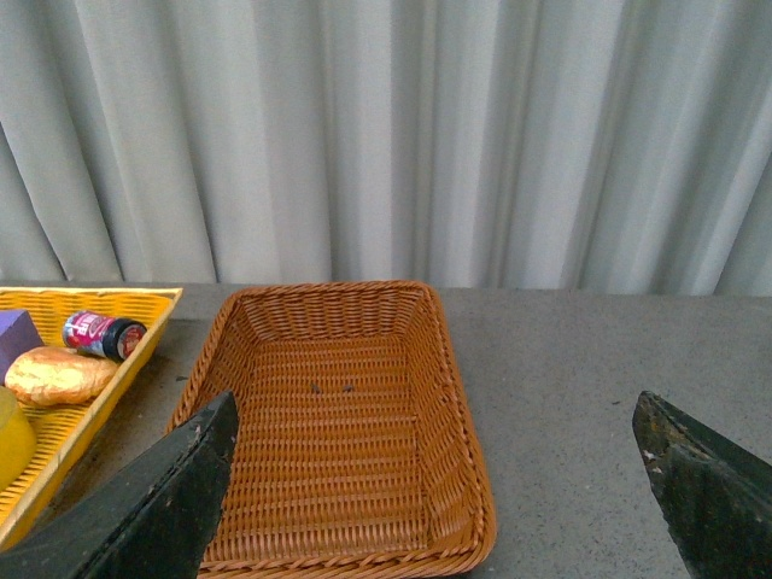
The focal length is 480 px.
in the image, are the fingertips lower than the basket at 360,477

no

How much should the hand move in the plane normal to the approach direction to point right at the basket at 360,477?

31 millimetres left, 260 millimetres down

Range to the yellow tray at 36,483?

351 millimetres

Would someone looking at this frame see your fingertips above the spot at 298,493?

yes

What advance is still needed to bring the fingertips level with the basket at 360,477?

193 millimetres

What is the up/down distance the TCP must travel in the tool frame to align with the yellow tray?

226 millimetres down

